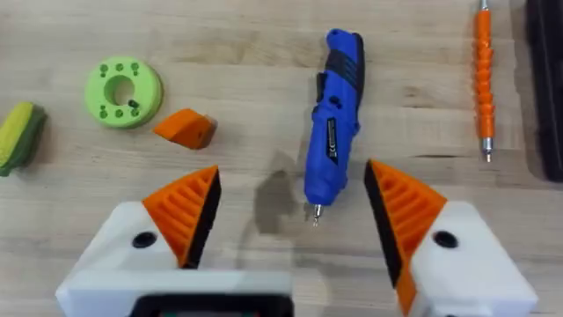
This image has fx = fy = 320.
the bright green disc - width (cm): 9.0
